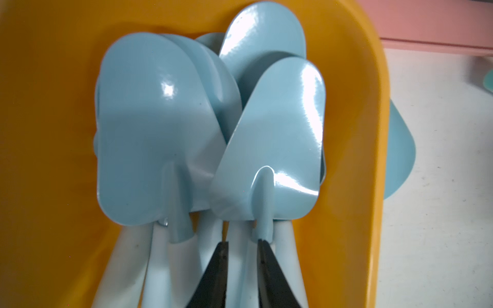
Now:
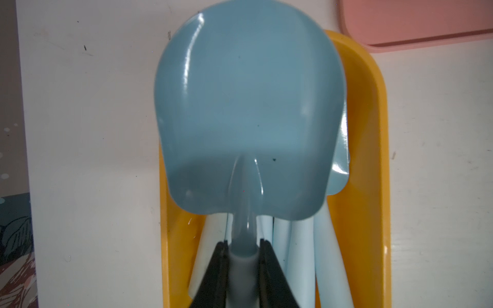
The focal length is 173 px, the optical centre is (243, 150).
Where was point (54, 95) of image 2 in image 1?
out of view
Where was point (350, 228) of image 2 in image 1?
[317, 263]
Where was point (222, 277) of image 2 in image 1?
on the gripper
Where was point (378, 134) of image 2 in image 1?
[371, 149]
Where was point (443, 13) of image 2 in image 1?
[417, 17]
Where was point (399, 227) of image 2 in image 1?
hidden
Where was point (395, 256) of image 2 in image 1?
hidden
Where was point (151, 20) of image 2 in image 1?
out of view
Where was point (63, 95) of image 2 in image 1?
out of view
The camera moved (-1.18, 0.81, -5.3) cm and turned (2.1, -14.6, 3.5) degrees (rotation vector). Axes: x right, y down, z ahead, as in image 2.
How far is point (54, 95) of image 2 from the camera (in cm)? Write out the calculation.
Match in image 1: out of view, so can't triangulate
Estimated depth: about 21.7 cm
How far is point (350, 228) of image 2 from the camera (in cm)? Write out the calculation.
Match in image 1: (317, 263)
Lens distortion: small, but non-square pixels can throw off triangulation
Estimated depth: about 15.0 cm
